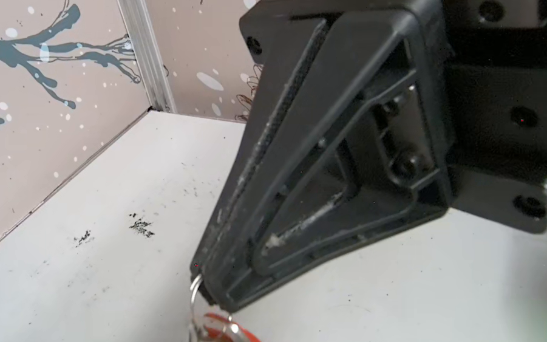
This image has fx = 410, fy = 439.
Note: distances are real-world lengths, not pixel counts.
Question: What's the straight distance from the point at [319, 239] over to the point at [225, 237]?
Answer: approximately 3.2 cm

Question: What's nearer the camera in this picture, the point at [112, 302] or the point at [533, 219]?
Answer: the point at [533, 219]

Question: If I'm looking through this camera, how far away is the point at [436, 92]?
Answer: approximately 12.2 cm

Question: Which sits closer to the camera, the point at [225, 237] or the point at [301, 19], in this frame?
Answer: the point at [225, 237]

